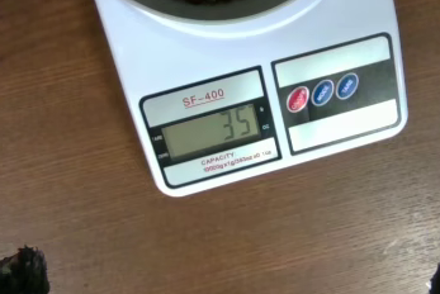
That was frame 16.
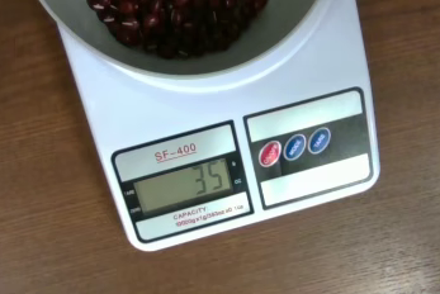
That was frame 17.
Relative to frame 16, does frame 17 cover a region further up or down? up
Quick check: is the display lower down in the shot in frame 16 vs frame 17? no
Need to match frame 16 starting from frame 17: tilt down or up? down
